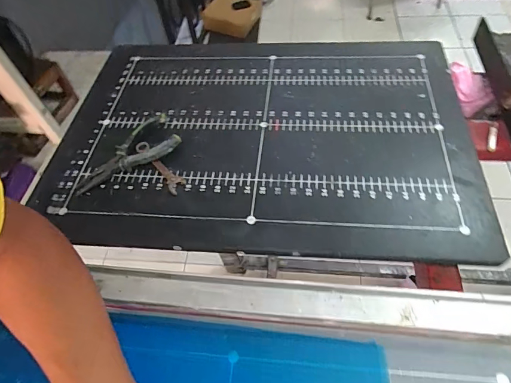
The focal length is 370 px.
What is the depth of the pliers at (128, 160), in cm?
52.1
